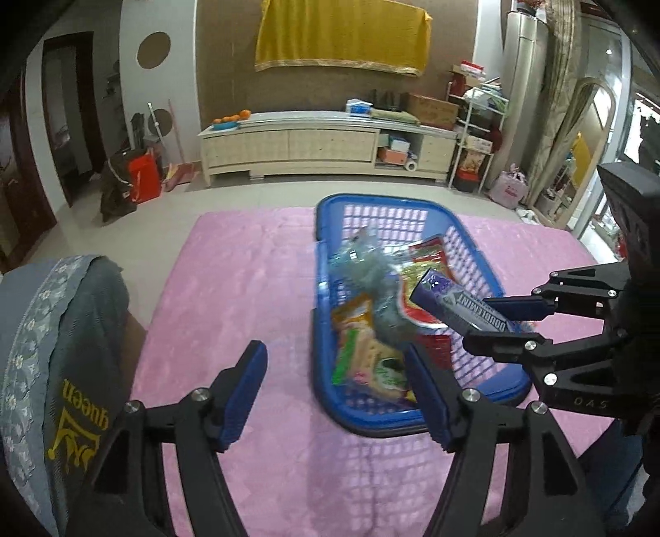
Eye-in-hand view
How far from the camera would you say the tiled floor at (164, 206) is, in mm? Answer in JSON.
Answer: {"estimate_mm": 1310}
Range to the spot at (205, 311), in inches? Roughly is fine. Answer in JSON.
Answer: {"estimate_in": 12}
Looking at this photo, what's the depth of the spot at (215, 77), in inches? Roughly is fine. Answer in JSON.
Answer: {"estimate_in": 46}
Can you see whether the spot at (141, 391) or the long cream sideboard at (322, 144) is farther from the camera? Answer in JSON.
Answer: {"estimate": "long cream sideboard at (322, 144)"}
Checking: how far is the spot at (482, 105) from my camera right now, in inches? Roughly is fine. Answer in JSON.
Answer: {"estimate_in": 46}
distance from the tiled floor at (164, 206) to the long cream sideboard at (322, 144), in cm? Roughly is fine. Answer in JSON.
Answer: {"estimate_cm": 107}
